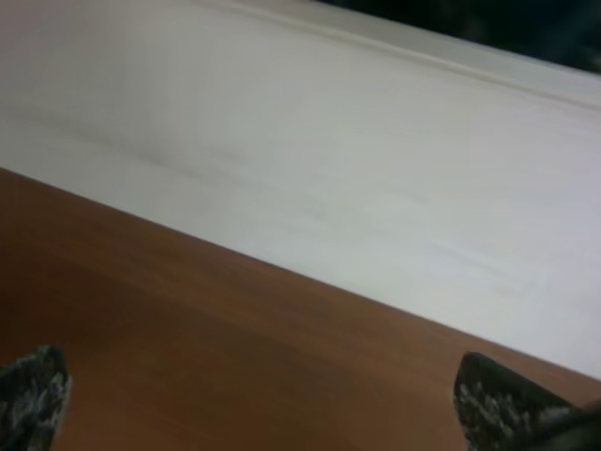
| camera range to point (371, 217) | 601 mm. |
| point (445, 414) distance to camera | 532 mm. |
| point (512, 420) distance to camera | 79 mm. |
